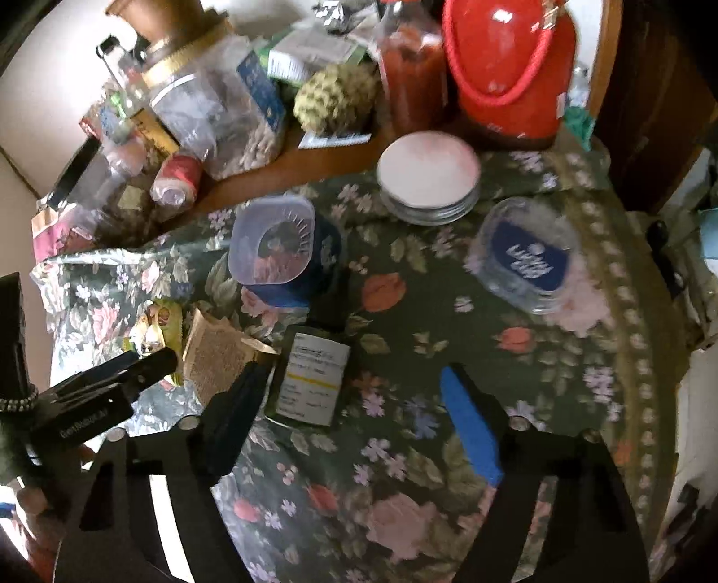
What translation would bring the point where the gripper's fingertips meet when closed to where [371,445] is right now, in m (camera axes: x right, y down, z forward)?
(0.011, 0.048, 0.012)

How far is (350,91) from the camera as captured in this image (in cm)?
18.6

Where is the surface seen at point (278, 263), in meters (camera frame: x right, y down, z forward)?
(-0.039, -0.018, 0.147)

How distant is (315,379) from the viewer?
0.126 m

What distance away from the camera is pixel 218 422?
0.225 feet

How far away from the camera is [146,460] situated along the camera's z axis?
0.051m

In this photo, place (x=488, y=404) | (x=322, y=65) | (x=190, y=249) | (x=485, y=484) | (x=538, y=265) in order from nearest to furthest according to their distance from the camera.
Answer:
(x=488, y=404) < (x=485, y=484) < (x=538, y=265) < (x=190, y=249) < (x=322, y=65)

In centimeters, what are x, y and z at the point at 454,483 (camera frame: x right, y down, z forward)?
(5.9, 10.5, 12.1)

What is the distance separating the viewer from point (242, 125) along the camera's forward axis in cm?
21.1

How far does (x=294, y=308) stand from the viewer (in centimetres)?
18.2

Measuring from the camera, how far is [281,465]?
0.148 metres

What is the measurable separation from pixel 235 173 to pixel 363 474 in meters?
0.291

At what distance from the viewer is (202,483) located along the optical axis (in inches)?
1.89

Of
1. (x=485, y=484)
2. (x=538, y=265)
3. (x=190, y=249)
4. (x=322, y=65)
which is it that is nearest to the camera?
(x=485, y=484)

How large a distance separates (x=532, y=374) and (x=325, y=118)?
240 mm

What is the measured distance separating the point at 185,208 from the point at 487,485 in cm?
35.5

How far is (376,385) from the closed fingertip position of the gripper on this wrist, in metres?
0.031

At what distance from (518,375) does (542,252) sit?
0.256 feet

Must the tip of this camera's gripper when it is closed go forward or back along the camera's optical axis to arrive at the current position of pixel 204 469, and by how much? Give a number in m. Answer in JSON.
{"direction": "back", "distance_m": 0.075}

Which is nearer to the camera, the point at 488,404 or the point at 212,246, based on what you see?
the point at 488,404

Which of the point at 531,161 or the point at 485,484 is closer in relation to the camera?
the point at 485,484

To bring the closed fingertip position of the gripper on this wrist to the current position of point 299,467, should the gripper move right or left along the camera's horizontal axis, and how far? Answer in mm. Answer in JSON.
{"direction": "left", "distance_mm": 32}

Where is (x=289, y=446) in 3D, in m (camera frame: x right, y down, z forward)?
(-0.038, 0.093, 0.152)

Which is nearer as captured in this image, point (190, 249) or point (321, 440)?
point (321, 440)

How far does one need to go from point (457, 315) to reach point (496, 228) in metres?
0.063

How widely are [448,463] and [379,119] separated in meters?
0.287

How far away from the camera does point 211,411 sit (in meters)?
0.073
